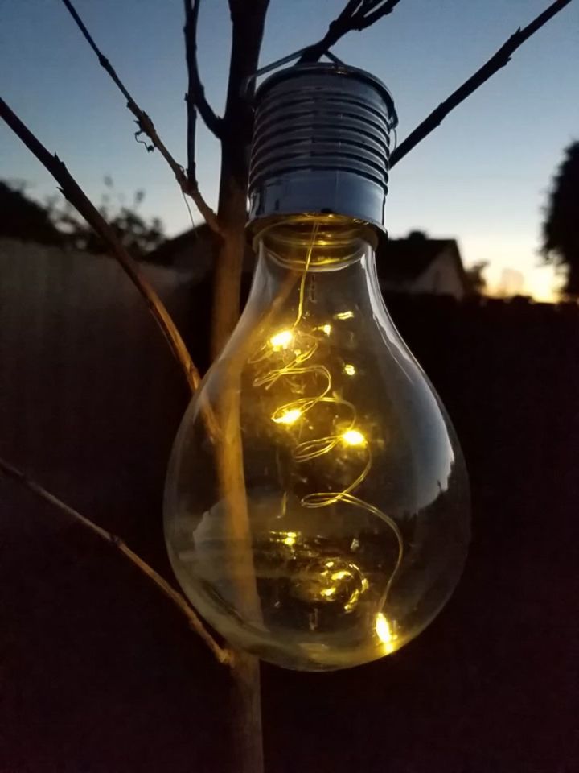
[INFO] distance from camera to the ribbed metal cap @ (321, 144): 27.0 centimetres
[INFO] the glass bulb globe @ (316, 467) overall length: 12.3 centimetres
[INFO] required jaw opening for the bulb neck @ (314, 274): 3.6 centimetres
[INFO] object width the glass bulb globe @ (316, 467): 8.0 centimetres
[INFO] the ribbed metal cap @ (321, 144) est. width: 4.0 centimetres
